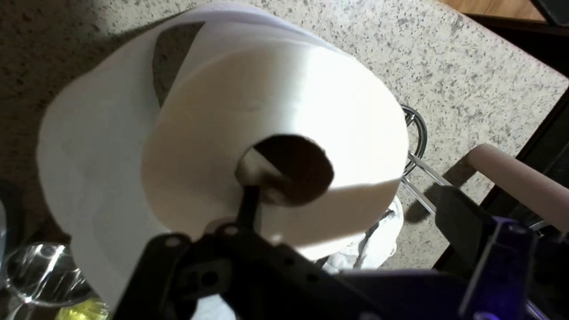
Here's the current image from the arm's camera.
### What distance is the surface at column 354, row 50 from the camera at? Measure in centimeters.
I'd say 41.8cm.

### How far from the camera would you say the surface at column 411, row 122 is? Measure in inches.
The camera is 19.1in from the surface at column 411, row 122.

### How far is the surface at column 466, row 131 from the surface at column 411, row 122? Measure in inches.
Roughly 3.9in.

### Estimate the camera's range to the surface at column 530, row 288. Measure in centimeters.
Maybe 8.5cm.

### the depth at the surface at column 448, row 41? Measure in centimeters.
43.7cm.

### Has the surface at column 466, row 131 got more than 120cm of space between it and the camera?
no

